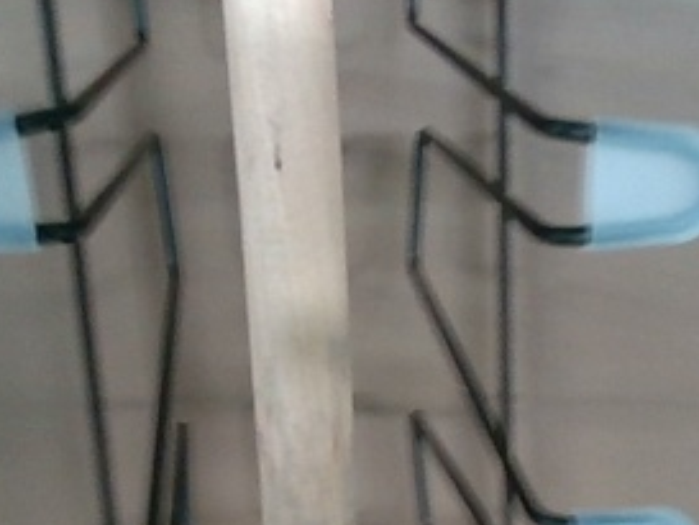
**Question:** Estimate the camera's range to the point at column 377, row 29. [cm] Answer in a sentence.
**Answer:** The camera is separated from the point at column 377, row 29 by 30.1 centimeters.

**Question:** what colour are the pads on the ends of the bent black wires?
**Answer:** They are light blue.

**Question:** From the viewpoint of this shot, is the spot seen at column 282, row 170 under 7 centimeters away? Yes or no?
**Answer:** no

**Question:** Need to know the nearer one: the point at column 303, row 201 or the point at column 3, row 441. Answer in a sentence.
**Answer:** In this photo, of the point at column 303, row 201 and the point at column 3, row 441, the one closer to the camera is the point at column 303, row 201.

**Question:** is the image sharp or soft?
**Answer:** It's soft and a bit blurry, with little fine detail.

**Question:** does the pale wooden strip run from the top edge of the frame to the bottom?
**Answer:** Yes, it runs the full height of the frame.

